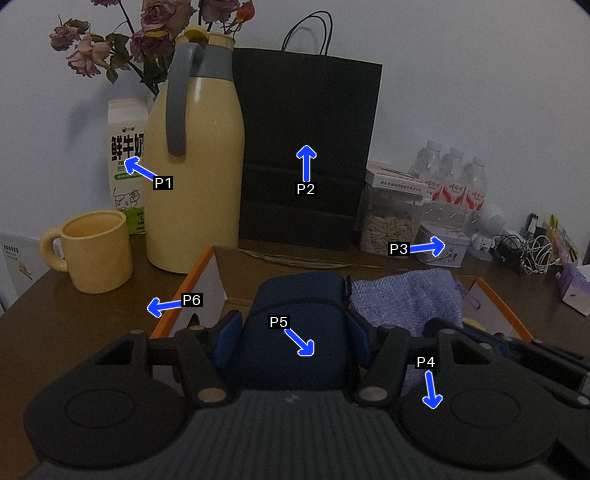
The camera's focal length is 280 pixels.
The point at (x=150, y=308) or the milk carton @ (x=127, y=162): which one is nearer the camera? the point at (x=150, y=308)
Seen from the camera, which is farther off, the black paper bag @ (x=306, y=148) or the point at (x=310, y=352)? the black paper bag @ (x=306, y=148)
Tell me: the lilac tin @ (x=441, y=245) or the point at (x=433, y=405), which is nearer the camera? the point at (x=433, y=405)
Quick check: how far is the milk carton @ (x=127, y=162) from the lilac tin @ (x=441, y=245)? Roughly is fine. 0.57m
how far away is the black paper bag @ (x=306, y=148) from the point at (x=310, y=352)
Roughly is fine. 0.37m
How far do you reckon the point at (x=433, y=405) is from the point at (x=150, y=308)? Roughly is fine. 0.30m
